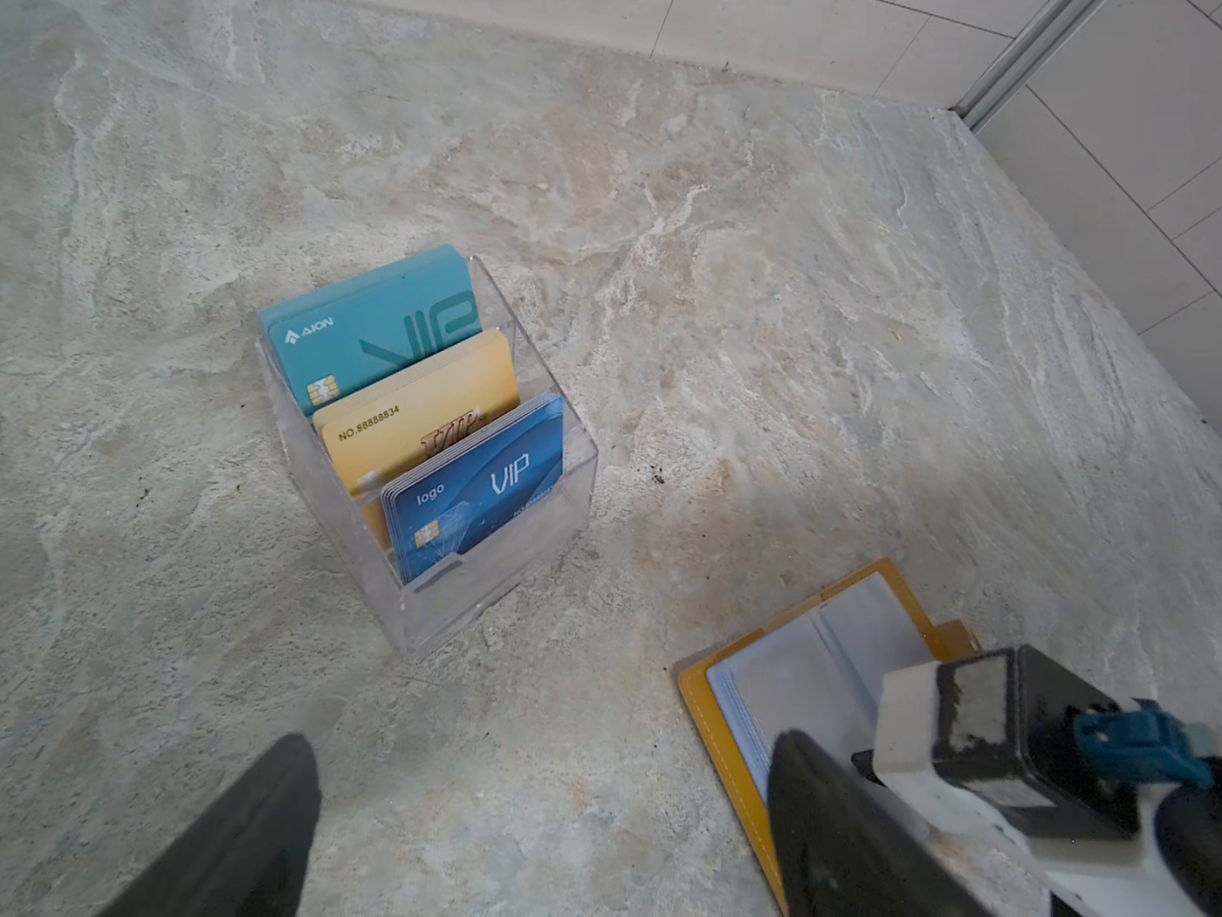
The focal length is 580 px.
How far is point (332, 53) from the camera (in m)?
0.408
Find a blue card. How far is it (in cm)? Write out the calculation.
Location: (369, 325)
Edges: (279, 365), (470, 280)
Apparent size = √((470 - 279)² + (365 - 280)²) = 209 px
Actual size ≈ 8.5 cm
Depth = focal length · actual size / apparent size = 580 · 8.5 / 209 = 23.6 cm
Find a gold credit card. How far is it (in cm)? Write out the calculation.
Location: (409, 417)
Edges: (331, 457), (513, 370)
Apparent size = √((513 - 331)² + (457 - 370)²) = 202 px
Actual size ≈ 8.3 cm
Depth = focal length · actual size / apparent size = 580 · 8.3 / 202 = 23.8 cm
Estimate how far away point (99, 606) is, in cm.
21.5
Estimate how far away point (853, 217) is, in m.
0.520
